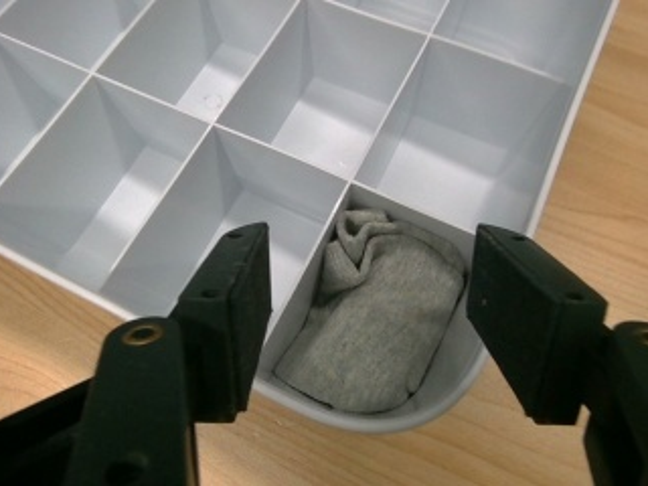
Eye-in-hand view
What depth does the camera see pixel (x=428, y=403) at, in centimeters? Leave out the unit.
12.2
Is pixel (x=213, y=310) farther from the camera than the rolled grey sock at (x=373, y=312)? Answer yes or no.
No
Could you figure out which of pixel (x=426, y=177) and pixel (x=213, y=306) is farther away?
pixel (x=426, y=177)
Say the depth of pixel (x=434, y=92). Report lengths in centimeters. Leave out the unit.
21.5
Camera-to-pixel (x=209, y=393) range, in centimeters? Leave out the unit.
7.5
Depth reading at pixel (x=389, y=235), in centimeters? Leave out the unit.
17.3
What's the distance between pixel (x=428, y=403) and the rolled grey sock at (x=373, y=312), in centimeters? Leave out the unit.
4.7
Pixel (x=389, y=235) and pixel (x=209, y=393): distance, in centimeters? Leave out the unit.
11.2
